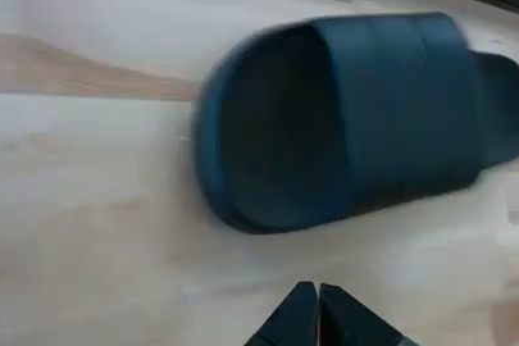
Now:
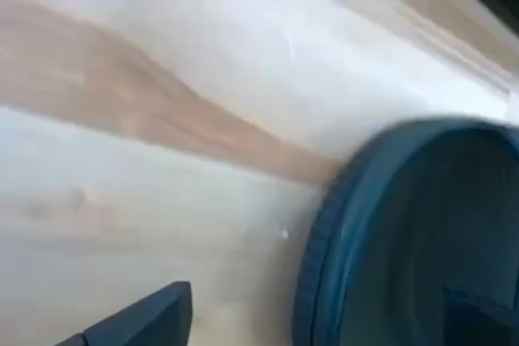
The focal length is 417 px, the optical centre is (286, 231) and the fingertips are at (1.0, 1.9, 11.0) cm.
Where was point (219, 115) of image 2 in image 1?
[110, 70]
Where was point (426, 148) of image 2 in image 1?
[250, 57]
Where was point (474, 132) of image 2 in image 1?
[288, 33]
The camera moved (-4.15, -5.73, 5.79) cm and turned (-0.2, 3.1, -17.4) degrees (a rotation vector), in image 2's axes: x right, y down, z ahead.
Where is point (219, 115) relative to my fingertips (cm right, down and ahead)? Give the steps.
In image 1: (110, 70)
Lens distortion: small
Without the rotation = (110, 70) rotated by (0.2, -3.1, 17.4) degrees = (141, 15)
Shift in y = 15 - 115 = -100 px
Pixels from centre = 15 - 231 = -216 px
Depth = (focal length * move down - pixels from centre * move ahead) / shift = (417 * (-5.73) - (-216) * 5.79) / (-100) = (-2389.41 - (-1250.64)) / (-100) = -1138.77 / (-100) = 11.4 cm
Right of the camera = (x - centre x) * depth / focal length = (219 - 286) * 11.4 / 417 = -1.8 cm
Down from the camera = (y - centre y) * depth / focal length = (115 - 231) * 11.4 / 417 = -3.2 cm
Offset = (right, down, depth) - fingertips = (-1.8, -3.2, 11.4) - (1.0, 1.9, 11.0) = (-2.8, -5.1, 0.4) cm
Between the fingers? no
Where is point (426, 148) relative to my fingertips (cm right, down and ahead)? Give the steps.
In image 1: (250, 57)
Lens distortion: small
Without the rotation = (250, 57) rotated by (0.2, -3.1, 17.4) degrees = (282, 49)
Shift in x = 282 - 426 = -144 px
Pixels from centre = 282 - 286 = -4 px
Depth = (focal length * move right - pixels from centre * move ahead) / shift = (417 * (-4.15) - (-4) * 5.79) / (-144) = (-1730.55 - (-23.16)) / (-144) = -1707.39 / (-144) = 11.9 cm
Right of the camera = (x - centre x) * depth / focal length = (426 - 286) * 11.9 / 417 = 4.0 cm
Down from the camera = (y - centre y) * depth / focal length = (148 - 231) * 11.9 / 417 = -2.4 cm
Offset = (right, down, depth) - fingertips = (4.0, -2.4, 11.9) - (1.0, 1.9, 11.0) = (3.0, -4.3, 0.9) cm
Between the fingers? no
